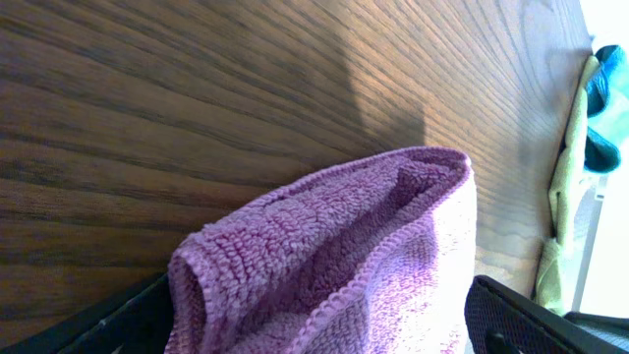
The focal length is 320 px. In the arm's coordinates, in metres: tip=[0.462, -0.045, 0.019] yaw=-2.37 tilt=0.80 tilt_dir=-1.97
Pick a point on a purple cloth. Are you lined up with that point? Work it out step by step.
Purple cloth: pixel (330, 271)
Going straight down, the gripper lands at: (314, 290)
Error right in the picture ≈ 0.011 m
Error up in the picture ≈ 0.000 m
Picture right, in the arm's axes = (cos(yaw), sin(yaw)) = (cos(-2.37), sin(-2.37)) = (-0.717, -0.697)
Picture up, in the arm's axes = (-sin(yaw), cos(yaw)) = (0.697, -0.717)
Move = error right × picture right + error up × picture up = 0.011 × (-0.717, -0.697) + 0.000 × (0.697, -0.717) = (-0.008, -0.008) m
Goal = tip + move = (0.462, -0.045) + (-0.008, -0.008) = (0.454, -0.053) m
Length of the move = √((-0.008)² + (-0.008)²) = 0.011 m
Lined up (within 0.02 m)? 0.011 < 0.02, so yes
